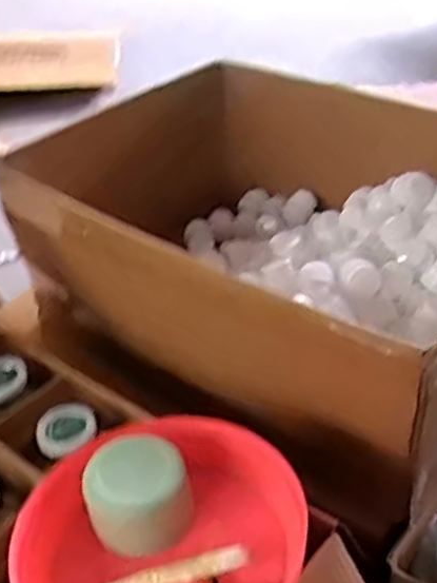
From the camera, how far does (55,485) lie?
0.597 m

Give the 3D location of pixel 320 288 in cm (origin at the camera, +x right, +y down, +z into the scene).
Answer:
(11.3, -0.3, 80.4)

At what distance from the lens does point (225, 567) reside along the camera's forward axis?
1.811 feet

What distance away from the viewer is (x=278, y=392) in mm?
733

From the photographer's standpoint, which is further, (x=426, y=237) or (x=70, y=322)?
(x=70, y=322)

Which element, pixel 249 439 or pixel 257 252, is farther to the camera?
pixel 257 252

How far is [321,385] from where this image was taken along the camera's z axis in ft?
2.267

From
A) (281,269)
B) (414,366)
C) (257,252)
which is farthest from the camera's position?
(257,252)

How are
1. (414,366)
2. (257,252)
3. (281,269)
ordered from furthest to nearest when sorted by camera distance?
(257,252) → (281,269) → (414,366)

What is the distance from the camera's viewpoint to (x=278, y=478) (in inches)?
23.43

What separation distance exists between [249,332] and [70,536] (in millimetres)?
250

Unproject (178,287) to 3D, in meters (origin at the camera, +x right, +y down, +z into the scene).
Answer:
(-0.039, -0.004, 0.731)

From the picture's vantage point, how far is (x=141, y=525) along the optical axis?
1.888ft

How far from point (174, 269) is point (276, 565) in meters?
0.302

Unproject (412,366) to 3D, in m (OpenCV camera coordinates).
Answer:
(0.165, 0.064, 0.613)

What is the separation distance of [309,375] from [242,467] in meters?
0.121

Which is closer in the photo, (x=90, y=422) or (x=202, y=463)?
(x=202, y=463)

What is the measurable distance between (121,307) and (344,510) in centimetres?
32.7

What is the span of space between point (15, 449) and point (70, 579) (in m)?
0.180

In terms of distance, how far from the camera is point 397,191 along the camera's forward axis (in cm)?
93.6

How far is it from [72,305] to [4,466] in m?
0.325

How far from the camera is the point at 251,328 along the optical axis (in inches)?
27.72

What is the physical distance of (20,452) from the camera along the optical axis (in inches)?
27.85
